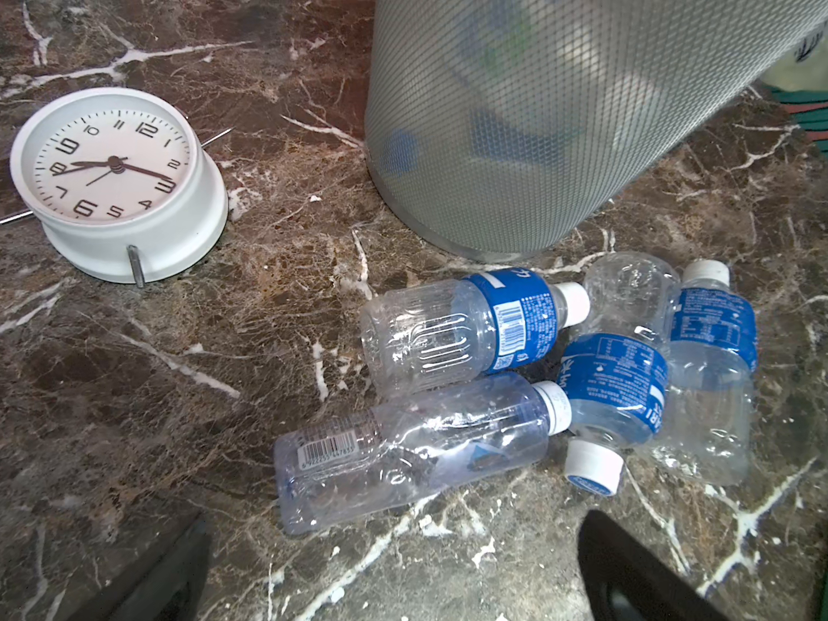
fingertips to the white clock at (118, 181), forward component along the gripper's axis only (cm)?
Roughly 18.5 cm.
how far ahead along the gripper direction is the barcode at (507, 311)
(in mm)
Still 146 mm.
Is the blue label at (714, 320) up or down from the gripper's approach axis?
Move the gripper down.
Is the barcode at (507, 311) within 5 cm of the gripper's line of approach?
No.
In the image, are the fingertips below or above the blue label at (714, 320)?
The fingertips appear below the blue label at (714, 320) in the image.
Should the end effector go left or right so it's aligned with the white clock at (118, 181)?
Should be left.
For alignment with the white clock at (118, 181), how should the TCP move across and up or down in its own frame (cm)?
You'd move 16.7 cm left and 5.3 cm up.
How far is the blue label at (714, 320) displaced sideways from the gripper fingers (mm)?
234 mm right, approximately.
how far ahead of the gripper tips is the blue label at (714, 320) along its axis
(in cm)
Approx. 17.3 cm.
